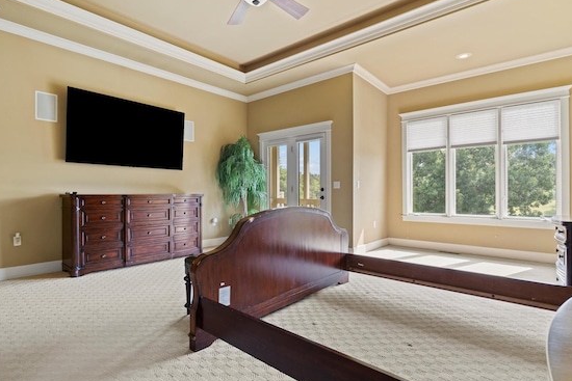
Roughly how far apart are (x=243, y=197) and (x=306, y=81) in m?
2.33

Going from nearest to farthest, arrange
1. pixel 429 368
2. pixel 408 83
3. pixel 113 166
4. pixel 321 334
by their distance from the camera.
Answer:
1. pixel 429 368
2. pixel 321 334
3. pixel 113 166
4. pixel 408 83

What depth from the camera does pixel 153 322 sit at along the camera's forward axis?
2.26 m

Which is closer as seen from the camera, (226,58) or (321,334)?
(321,334)

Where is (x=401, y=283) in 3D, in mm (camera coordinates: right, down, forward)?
(1245, 1015, 3304)

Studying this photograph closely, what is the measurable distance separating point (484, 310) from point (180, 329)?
2.50m

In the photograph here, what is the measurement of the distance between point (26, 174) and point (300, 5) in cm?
364

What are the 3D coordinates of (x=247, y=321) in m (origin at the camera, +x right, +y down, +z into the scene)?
(-0.19, 0.64, 1.44)

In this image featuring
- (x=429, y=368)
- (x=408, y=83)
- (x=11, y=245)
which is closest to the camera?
(x=429, y=368)

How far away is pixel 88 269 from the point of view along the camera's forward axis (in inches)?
136

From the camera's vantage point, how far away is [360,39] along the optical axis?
394 cm

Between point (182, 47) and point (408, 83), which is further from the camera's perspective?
point (408, 83)

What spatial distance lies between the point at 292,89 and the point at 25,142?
13.2ft

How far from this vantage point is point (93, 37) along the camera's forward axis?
3.66 metres

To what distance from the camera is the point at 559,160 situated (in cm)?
433

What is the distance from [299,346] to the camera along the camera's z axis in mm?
1228

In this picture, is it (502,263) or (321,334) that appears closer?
(321,334)

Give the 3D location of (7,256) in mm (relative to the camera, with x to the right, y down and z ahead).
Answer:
(-3195, 764, 3254)

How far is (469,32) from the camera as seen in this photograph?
3784 millimetres

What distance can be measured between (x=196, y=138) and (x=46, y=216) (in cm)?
248

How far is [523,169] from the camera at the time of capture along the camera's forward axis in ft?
15.1

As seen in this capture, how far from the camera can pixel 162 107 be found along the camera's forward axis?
185 inches

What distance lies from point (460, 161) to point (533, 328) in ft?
11.2
